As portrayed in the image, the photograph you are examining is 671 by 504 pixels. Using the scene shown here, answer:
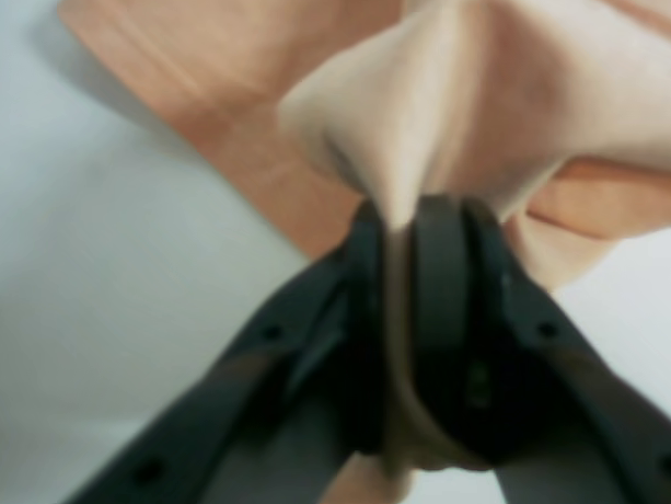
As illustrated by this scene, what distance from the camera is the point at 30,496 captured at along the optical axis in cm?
25.8

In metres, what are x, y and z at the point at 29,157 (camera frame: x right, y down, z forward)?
(-0.133, -0.041, 0.285)

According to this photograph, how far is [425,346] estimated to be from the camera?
0.092 meters

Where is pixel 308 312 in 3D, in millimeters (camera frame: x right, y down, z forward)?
(-4, 9, 92)

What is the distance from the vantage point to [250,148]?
243 millimetres

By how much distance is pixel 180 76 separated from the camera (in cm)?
25.7

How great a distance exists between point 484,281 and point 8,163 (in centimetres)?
26.2

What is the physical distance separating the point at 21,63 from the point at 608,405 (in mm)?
305

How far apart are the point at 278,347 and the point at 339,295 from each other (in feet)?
0.054

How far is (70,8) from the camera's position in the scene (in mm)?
284

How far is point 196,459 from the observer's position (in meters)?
0.065

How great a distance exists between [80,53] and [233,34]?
0.248ft

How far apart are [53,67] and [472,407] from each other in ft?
0.864

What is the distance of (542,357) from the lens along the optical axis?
0.248 feet

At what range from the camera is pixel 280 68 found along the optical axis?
0.803 feet

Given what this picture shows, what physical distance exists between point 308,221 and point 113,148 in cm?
9.7

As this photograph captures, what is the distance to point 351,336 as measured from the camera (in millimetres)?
91

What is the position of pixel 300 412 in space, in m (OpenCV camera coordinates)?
(-0.004, 0.022, 0.082)
